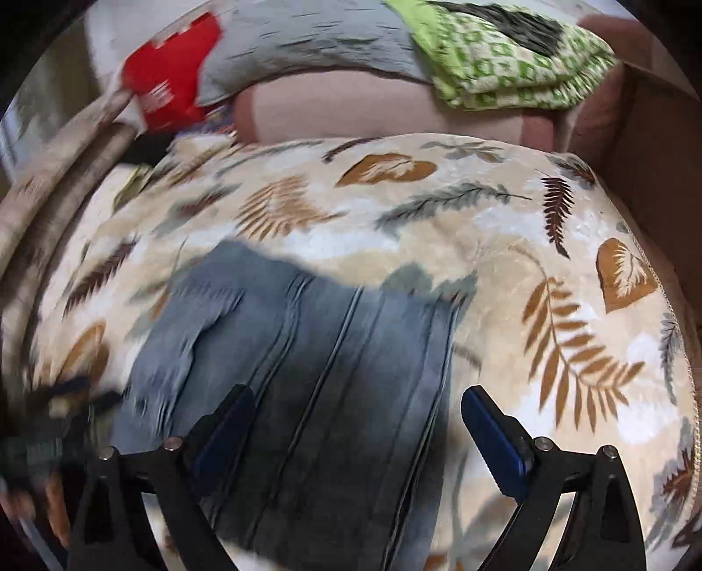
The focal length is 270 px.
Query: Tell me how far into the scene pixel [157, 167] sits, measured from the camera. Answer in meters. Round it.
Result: 0.52 m
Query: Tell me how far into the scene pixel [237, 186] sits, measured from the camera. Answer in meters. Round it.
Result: 0.38 m
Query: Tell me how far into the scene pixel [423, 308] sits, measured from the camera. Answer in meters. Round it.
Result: 0.17 m
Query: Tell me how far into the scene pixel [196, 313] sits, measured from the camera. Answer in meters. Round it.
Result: 0.17 m
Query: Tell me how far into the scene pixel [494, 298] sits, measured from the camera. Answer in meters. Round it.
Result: 0.19 m
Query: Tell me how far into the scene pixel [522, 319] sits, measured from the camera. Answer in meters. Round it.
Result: 0.18 m
